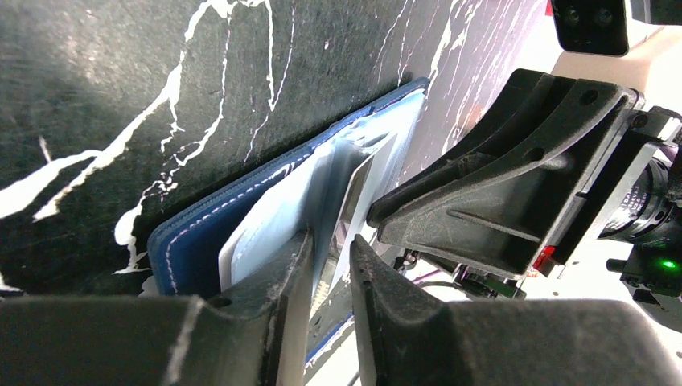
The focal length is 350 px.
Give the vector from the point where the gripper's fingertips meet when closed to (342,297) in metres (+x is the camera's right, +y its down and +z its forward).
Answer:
(0.009, 0.067, 0.142)

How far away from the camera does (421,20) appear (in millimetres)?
153

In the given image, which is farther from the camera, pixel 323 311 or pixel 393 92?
pixel 323 311

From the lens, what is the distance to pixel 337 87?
0.12m

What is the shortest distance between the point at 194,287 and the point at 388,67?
0.11m

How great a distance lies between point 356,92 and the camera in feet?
0.44

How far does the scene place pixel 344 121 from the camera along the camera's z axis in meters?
0.13

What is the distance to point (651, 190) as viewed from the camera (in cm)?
18.5

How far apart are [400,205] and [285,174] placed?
0.09 metres

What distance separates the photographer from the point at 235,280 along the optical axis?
0.11 meters

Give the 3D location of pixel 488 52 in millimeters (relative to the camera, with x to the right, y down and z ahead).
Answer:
(135, -126, 304)

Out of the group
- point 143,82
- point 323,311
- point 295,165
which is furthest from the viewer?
point 323,311

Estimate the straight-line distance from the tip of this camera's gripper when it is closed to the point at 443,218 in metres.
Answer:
0.06

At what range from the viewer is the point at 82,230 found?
2.65 inches

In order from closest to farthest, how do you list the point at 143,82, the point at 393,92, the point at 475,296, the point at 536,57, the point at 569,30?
the point at 143,82, the point at 393,92, the point at 569,30, the point at 475,296, the point at 536,57

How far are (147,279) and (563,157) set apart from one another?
173mm

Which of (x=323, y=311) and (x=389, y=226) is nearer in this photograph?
(x=389, y=226)

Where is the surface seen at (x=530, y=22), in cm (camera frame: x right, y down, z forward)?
(23.7, -21.1, 41.6)

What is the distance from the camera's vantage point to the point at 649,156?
0.16m

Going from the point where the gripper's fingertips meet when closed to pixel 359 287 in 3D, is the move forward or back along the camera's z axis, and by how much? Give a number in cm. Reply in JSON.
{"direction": "back", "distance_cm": 5.8}

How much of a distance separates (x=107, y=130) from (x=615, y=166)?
0.655ft

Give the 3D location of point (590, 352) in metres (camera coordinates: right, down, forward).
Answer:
(0.023, 0.014, 0.031)

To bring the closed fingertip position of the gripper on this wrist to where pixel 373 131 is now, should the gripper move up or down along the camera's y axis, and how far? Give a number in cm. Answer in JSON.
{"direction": "up", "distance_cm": 4.5}

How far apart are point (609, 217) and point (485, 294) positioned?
12.67 inches

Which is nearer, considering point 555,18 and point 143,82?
point 143,82

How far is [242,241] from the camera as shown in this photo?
0.336 ft

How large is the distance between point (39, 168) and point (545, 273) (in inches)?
8.12
